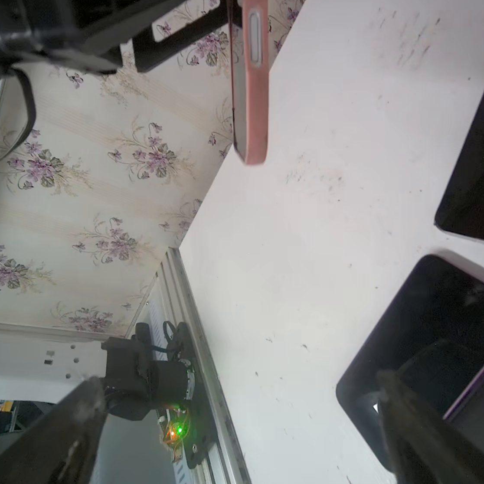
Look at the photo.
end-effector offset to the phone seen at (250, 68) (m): 0.01 right, 0.09 up, 0.08 forward
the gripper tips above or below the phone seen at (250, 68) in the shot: below
